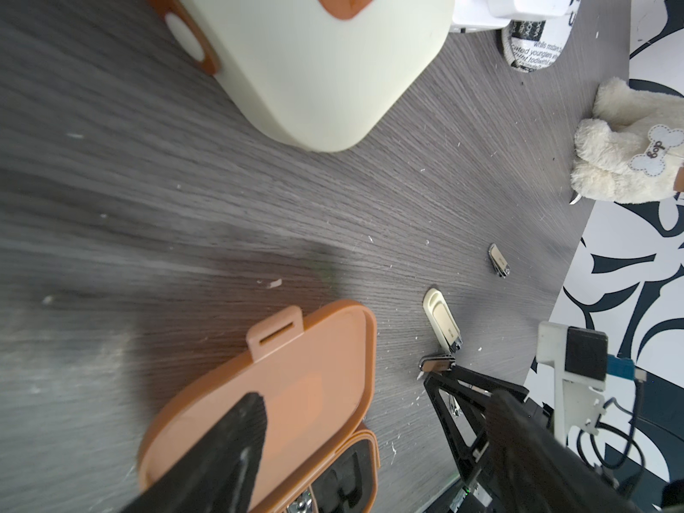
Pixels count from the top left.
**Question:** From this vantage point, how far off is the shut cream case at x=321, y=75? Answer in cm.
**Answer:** 9.4

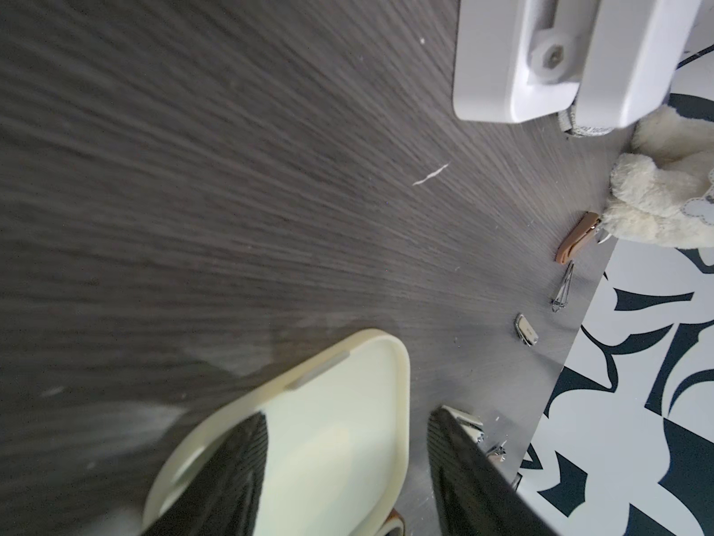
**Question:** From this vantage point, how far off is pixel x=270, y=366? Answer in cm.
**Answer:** 9.5

